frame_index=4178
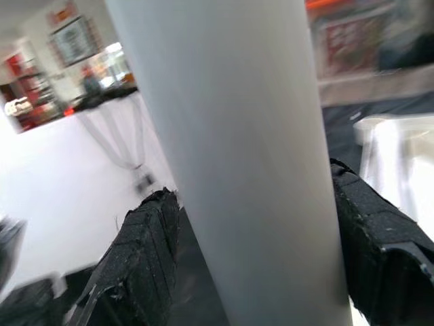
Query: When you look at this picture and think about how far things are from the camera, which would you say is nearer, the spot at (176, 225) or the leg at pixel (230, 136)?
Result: leg at pixel (230, 136)
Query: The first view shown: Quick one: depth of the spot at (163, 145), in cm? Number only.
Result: 6.5
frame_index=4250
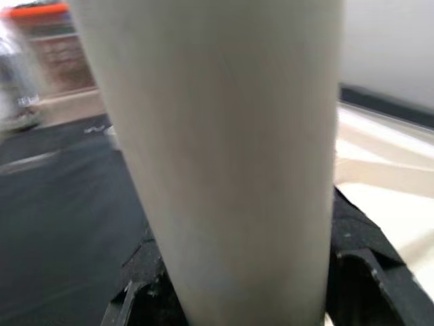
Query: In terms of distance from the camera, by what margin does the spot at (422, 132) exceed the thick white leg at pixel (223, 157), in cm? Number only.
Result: 33.4
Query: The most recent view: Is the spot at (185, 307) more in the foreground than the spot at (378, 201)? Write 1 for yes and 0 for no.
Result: 1
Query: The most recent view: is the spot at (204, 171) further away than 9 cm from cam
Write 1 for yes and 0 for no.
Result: 0
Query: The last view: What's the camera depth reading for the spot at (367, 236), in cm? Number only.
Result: 6.2
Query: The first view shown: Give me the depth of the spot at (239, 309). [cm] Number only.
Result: 7.4
